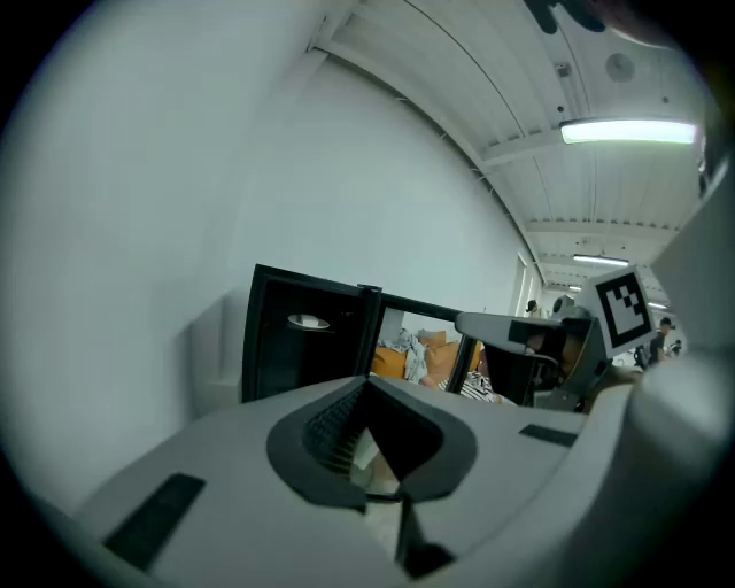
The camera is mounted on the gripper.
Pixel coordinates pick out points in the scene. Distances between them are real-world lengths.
<question>How far is pixel (275, 149) from pixel (493, 170)? Reply in plain English.</question>
<answer>Somewhere around 231.7cm.</answer>
<question>distance camera pixel (361, 364)
Reply in plain English.</question>
<answer>55.5cm, roughly.</answer>
<question>Tell me whether pixel (223, 245) is closer to the camera than pixel (409, 326). Answer yes or no.</question>
<answer>yes</answer>
<question>between pixel (315, 233) and pixel (493, 170) which is further from camera
Reply in plain English.</question>
<answer>Pixel (493, 170), by depth.</answer>
<question>Which lies at the greater depth: pixel (445, 151) or pixel (275, 149)? Reply in plain English.</question>
<answer>The farther one is pixel (445, 151).</answer>
<question>Measure the straight-line distance from pixel (361, 364) to pixel (445, 151). Reply in plain English.</question>
<answer>199.9cm</answer>
